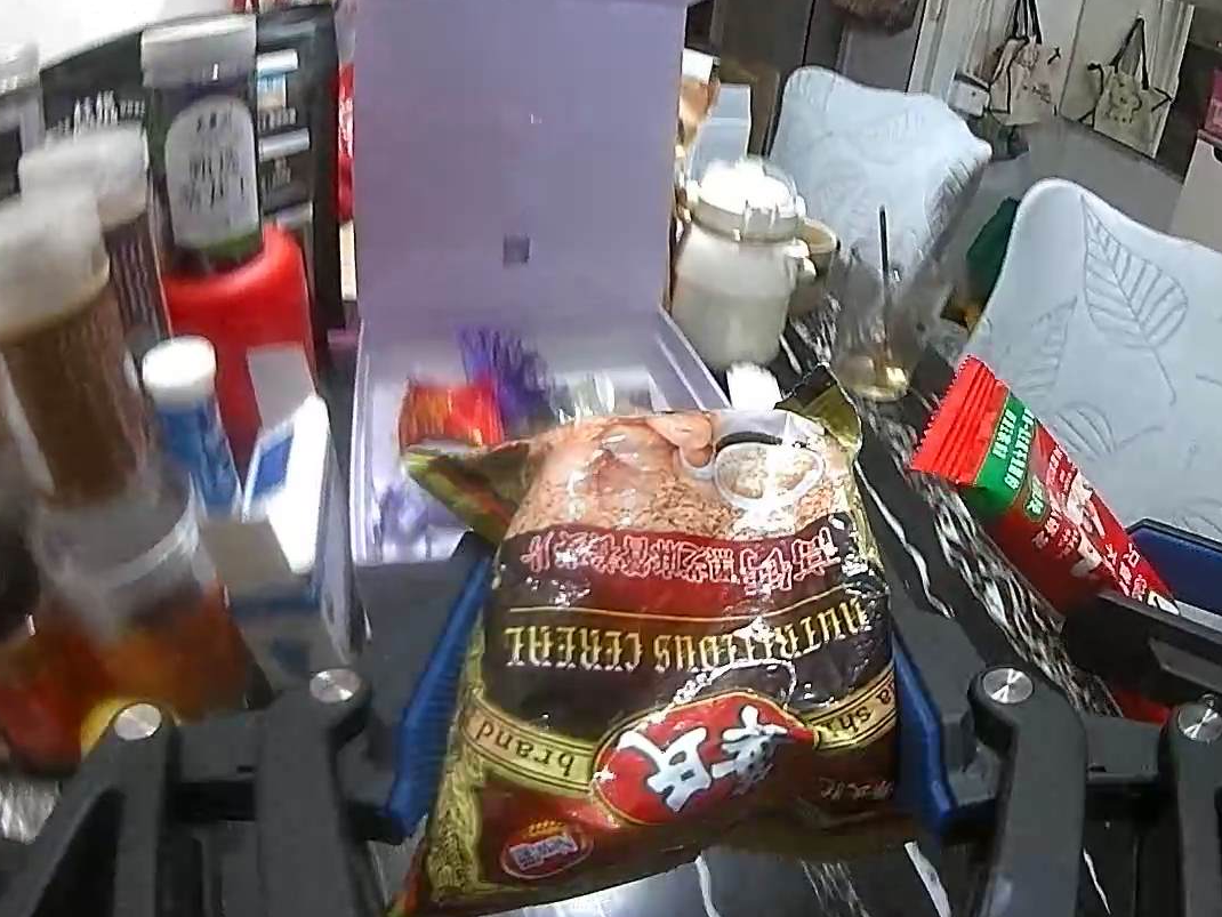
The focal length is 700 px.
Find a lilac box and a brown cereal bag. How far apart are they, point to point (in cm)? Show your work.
Lilac box: at (516, 101), depth ≈ 42.6 cm
Brown cereal bag: at (681, 658), depth ≈ 8.0 cm
Offset across the image ≈ 22.9 cm
Depth offset = 42.6 - 8.0 = 34.6 cm
Total distance = sqrt(offset across the image^2 + depth offset^2) = sqrt(22.9^2 + 34.6^2) = 41.5 cm
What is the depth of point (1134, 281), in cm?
51.1
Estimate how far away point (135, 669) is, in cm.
20.4
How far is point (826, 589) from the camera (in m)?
0.09
